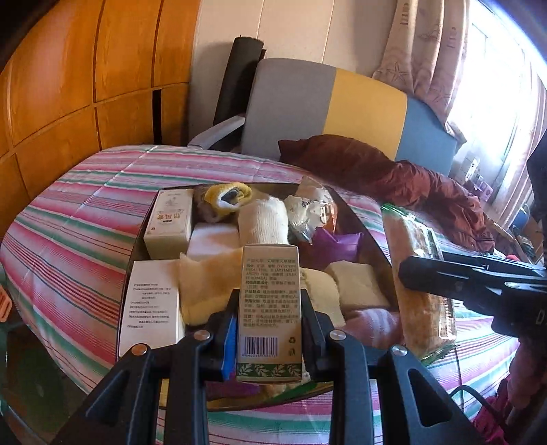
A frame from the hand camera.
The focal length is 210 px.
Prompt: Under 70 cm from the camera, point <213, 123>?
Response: No

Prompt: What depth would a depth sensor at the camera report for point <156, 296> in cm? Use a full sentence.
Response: Relative to the camera, point <156, 296> sits at a depth of 15.0 cm.

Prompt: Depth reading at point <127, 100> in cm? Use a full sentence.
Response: Seen from the camera, point <127, 100> lies at a depth of 61.5 cm.

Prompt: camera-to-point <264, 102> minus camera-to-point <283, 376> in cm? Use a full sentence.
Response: The extra depth of point <264, 102> over point <283, 376> is 75.7 cm.

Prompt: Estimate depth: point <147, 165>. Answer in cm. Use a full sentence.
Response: Point <147, 165> is at a depth of 42.1 cm.

